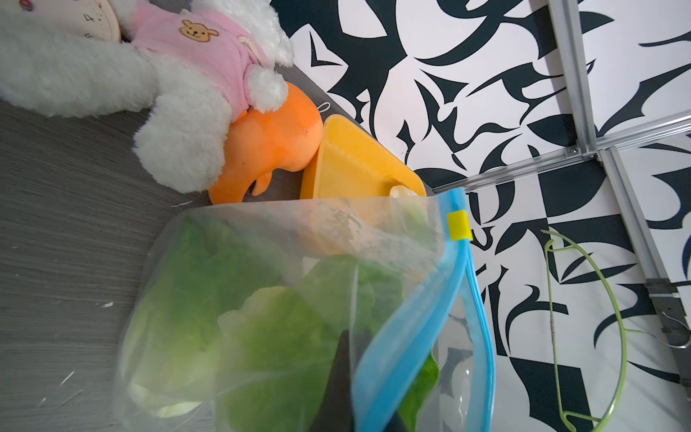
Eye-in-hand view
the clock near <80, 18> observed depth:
242 mm
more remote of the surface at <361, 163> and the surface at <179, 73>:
the surface at <361, 163>
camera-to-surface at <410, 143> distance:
694 mm
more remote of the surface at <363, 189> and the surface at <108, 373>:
the surface at <363, 189>
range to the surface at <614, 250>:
534 mm
